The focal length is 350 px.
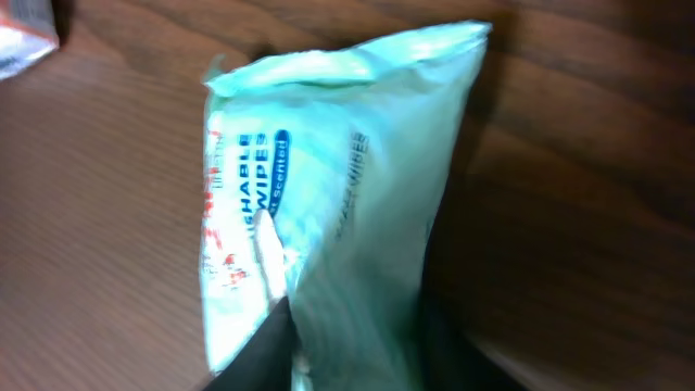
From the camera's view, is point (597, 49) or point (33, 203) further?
point (33, 203)

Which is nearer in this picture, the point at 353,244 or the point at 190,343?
the point at 353,244

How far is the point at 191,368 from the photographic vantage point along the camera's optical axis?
0.453ft

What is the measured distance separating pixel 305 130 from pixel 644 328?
0.094m

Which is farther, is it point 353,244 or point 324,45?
point 324,45

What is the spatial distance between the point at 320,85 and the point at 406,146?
1.18 inches

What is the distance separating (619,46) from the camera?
3.25 inches

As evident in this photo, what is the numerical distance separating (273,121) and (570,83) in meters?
0.074

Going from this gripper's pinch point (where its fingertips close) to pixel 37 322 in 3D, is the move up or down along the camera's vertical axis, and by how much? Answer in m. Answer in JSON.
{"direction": "down", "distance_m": 0.029}

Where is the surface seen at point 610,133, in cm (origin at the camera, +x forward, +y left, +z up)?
(8.4, -6.4, 1.5)

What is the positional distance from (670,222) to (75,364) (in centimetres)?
23.1

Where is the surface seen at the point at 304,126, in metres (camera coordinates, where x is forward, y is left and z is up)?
(0.083, 0.009, 0.016)

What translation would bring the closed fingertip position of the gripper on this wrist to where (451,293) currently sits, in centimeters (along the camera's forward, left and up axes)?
(0.5, -3.1, 0.6)

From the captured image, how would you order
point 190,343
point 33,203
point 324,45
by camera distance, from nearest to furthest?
point 324,45 < point 190,343 < point 33,203

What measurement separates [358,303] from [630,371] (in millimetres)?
69

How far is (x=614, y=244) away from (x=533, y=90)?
0.043m

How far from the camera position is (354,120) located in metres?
0.082

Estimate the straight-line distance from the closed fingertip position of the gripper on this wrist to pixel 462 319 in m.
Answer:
0.034

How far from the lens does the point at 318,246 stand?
0.079m

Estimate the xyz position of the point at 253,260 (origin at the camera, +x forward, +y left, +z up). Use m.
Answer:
(0.088, 0.023, -0.016)

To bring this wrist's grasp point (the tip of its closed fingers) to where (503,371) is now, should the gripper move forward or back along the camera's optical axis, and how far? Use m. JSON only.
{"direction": "back", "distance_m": 0.037}

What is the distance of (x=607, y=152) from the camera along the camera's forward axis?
0.278 ft

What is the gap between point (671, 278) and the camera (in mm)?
82

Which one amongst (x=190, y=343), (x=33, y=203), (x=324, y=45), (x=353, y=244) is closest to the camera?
(x=353, y=244)

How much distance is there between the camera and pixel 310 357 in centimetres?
7.9

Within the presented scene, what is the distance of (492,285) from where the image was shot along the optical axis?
9.6 cm

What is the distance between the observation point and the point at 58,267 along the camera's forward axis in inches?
6.48
